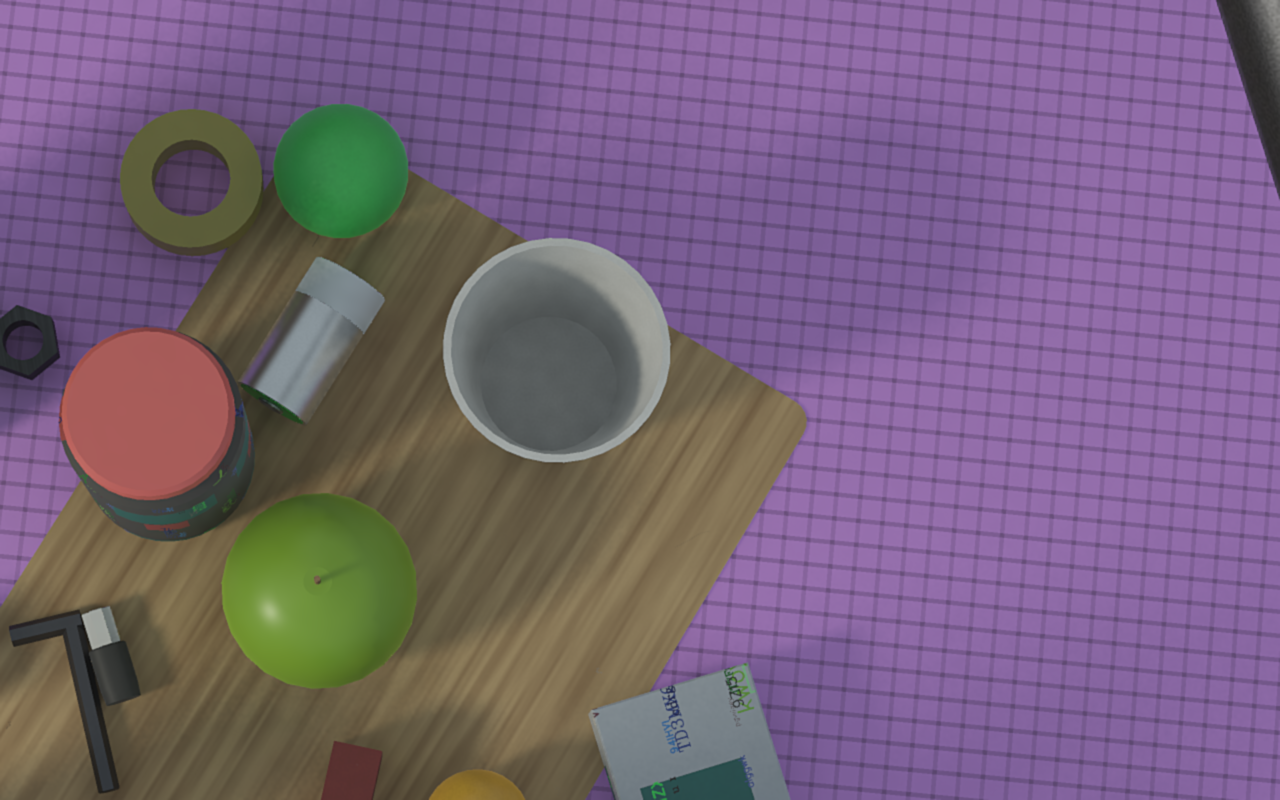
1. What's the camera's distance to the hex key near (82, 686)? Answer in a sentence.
Its depth is about 1.48 metres.
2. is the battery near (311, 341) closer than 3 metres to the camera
Yep
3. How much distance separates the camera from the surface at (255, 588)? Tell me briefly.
1.43 metres, roughly.
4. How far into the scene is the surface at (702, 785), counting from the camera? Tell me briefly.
Somewhere near 1.47 metres.
